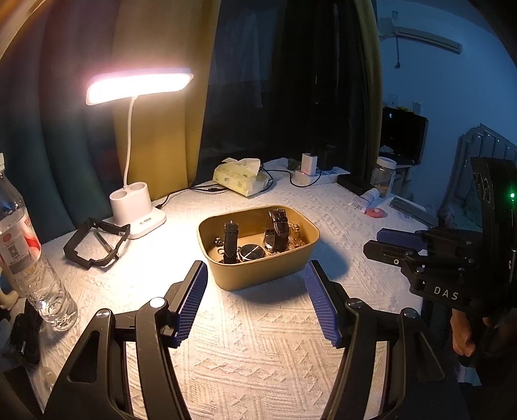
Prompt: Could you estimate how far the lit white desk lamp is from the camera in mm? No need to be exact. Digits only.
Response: 351

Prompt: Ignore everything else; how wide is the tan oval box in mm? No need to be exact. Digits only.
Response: 173

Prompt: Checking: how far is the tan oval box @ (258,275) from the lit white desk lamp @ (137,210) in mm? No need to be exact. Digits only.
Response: 280

